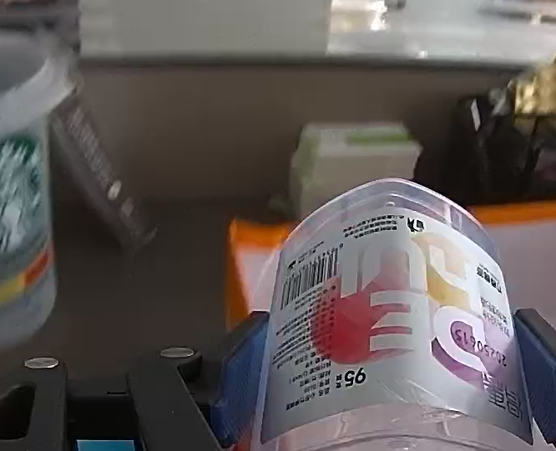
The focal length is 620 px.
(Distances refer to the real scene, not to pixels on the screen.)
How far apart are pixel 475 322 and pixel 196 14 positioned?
419mm

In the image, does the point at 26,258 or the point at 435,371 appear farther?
the point at 26,258

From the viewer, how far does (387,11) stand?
498mm

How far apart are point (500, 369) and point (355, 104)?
1.459 feet

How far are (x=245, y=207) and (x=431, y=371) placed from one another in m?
0.45

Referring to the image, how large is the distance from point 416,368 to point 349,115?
0.45m

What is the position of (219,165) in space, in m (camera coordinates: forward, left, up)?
(0.543, 0.051, 0.052)

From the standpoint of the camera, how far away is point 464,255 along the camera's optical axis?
0.407ft

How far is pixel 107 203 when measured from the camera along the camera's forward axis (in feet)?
1.48

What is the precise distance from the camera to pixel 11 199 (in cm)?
34.1

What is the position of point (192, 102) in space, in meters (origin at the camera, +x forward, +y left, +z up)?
(0.507, 0.072, 0.100)

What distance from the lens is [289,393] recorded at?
0.11 metres

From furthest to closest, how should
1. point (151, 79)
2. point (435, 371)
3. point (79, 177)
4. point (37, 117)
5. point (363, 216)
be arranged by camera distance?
1. point (151, 79)
2. point (79, 177)
3. point (37, 117)
4. point (363, 216)
5. point (435, 371)

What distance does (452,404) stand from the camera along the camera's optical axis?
98mm

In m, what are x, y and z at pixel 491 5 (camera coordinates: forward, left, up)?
(0.507, -0.187, 0.197)

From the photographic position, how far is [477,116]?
0.50m

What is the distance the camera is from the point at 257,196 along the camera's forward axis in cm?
56.5

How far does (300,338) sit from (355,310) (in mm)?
12

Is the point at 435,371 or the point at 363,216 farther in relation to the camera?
the point at 363,216

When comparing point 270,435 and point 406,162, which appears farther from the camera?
point 406,162

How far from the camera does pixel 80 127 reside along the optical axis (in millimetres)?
404

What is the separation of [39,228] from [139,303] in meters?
0.10

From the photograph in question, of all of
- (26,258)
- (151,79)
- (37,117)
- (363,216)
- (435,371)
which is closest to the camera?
(435,371)
